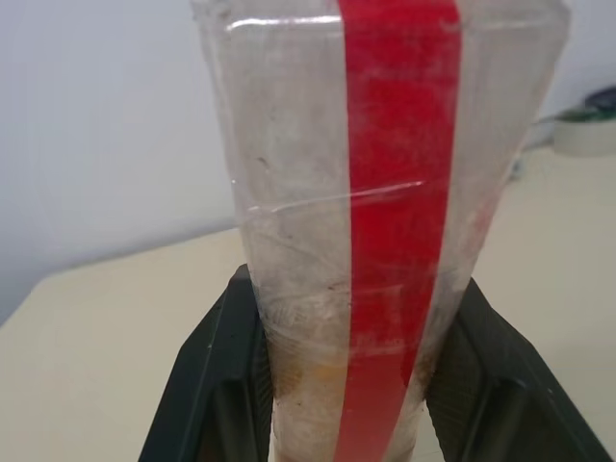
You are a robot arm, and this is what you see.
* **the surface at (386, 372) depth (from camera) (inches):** 2.6
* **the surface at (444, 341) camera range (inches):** 2.6
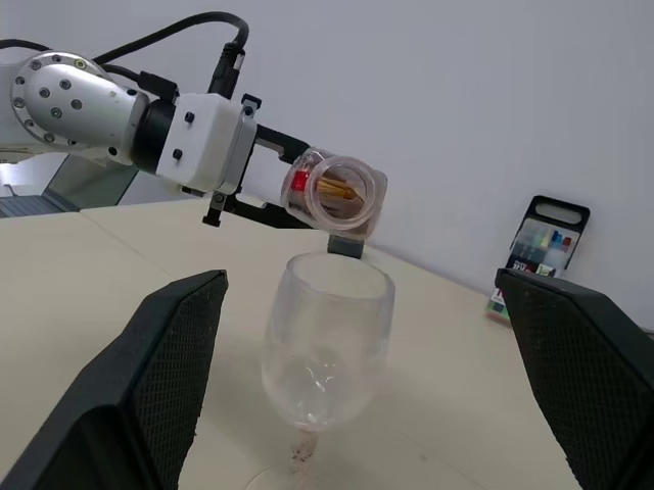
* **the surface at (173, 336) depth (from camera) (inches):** 2.7
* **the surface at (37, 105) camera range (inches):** 8.6
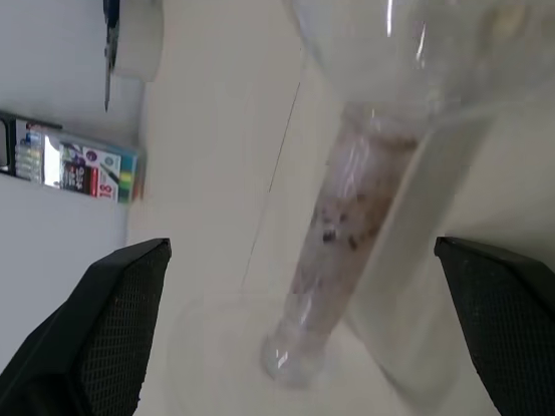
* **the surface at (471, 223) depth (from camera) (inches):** 3.9
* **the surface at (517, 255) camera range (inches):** 3.4
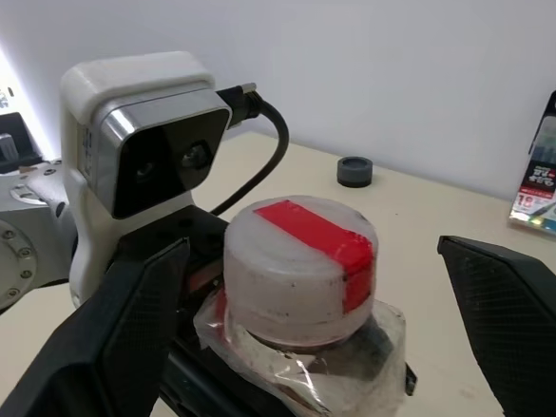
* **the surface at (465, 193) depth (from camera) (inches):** 23.8
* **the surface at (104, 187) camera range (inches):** 4.4
